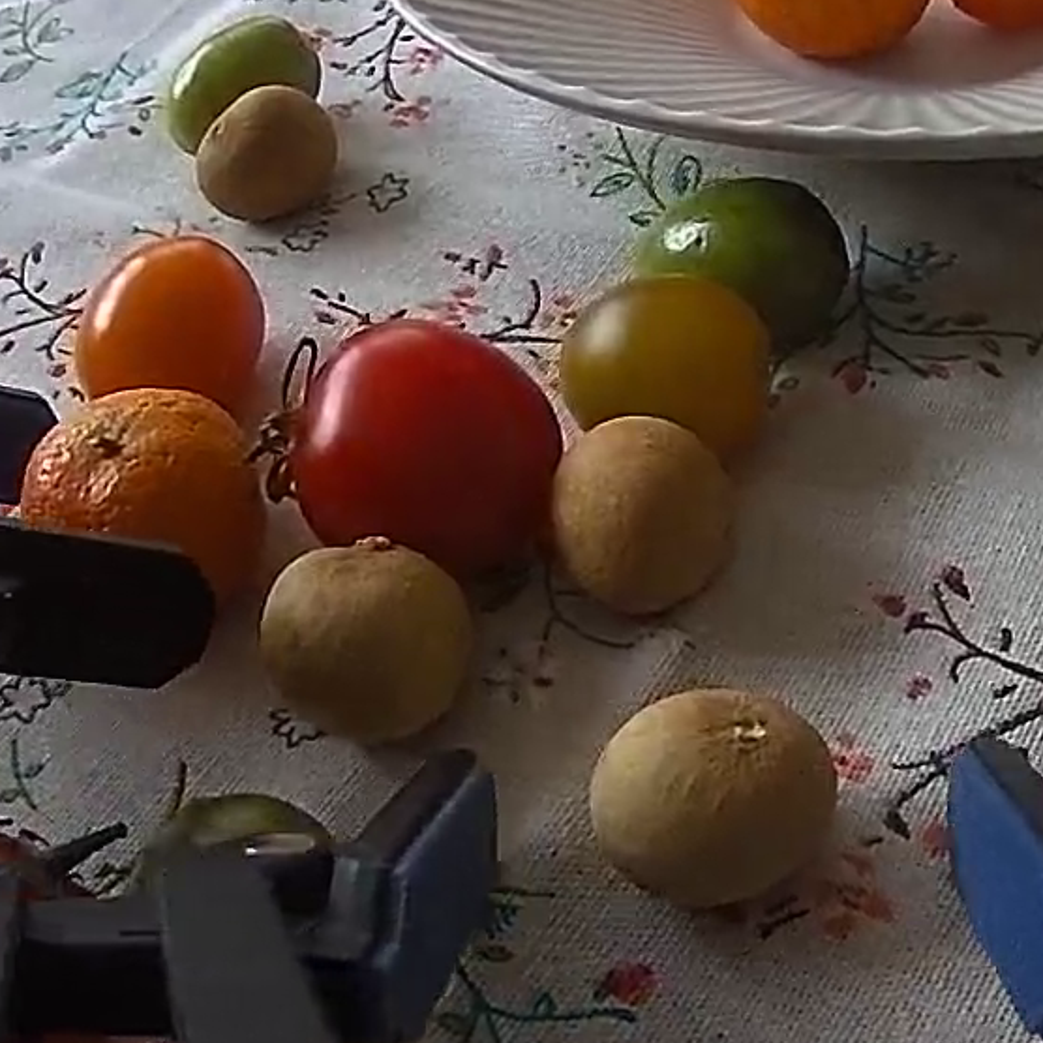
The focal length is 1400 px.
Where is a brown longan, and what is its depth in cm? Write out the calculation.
Position in the image: (715, 794)
Edges: (588, 800), (837, 800)
Size in pixels = 837 - 588 = 249 px
True size: about 2.7 cm
Distance = focal length * true size / size in pixels = 1400 * 2.7 / 249 = 15.2 cm
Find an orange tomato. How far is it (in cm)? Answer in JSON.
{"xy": [171, 323], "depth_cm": 20.8}
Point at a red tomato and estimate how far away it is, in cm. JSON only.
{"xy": [426, 441], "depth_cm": 18.0}
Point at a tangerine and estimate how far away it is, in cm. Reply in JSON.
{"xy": [145, 479], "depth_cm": 17.8}
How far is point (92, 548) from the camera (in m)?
0.148
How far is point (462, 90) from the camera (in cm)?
28.6
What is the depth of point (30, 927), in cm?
8.1
